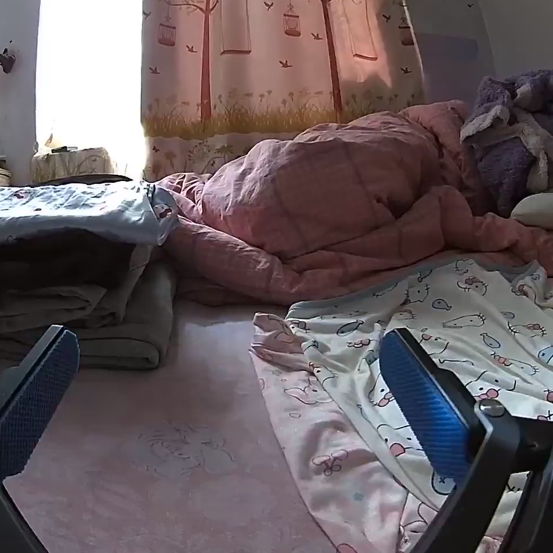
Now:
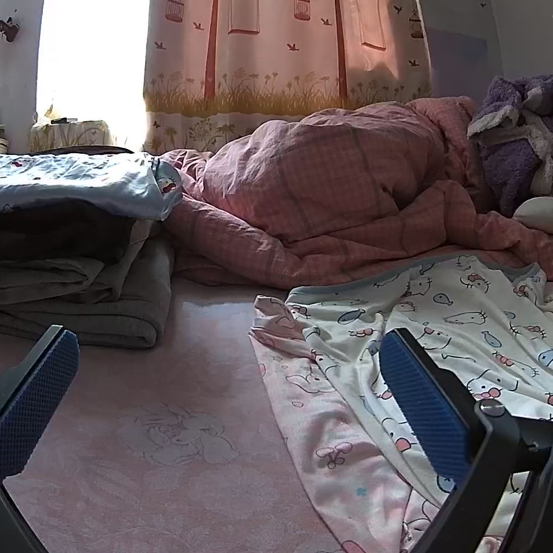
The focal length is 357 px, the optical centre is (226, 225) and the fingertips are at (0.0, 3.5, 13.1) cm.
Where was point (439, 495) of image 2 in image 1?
[435, 498]
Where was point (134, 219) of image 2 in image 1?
[133, 244]
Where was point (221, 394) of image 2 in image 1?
[223, 409]
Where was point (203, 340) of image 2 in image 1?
[206, 359]
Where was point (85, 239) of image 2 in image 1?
[86, 267]
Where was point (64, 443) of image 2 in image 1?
[72, 460]
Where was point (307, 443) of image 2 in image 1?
[304, 451]
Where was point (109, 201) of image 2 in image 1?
[107, 229]
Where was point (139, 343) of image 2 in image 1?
[143, 364]
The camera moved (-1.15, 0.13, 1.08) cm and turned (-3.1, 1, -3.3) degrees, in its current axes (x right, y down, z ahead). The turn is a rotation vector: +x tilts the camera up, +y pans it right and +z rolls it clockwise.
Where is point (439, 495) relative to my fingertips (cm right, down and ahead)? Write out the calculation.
Match in image 1: (435, 498)
Lens distortion: too large to triangulate
Depth ~ 11.5 cm
Right of the camera ~ 10.6 cm
Down from the camera ~ 13.5 cm
From the fingertips = (right, down, depth) - fingertips = (10.6, 13.5, 11.5) - (0.0, 3.5, 13.1) = (10.6, 10.0, -1.6) cm
Is that point where the fingertips would close? no
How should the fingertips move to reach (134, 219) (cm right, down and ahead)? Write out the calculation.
Match in image 1: (133, 244)
Lens distortion: small
Corrected for the turn = (133, 244) rotated by (3.1, -1, 3.3) degrees = (126, 219)
Disparity in x = 126 - 134 = -8 px, too small to triangulate
Depth ~ 35.9 cm
Right of the camera ~ -9.5 cm
Down from the camera ~ -0.7 cm
From the fingertips = (right, down, depth) - fingertips = (-9.5, -0.7, 35.9) - (0.0, 3.5, 13.1) = (-9.5, -4.2, 22.8) cm
Is that point where the fingertips would close? no
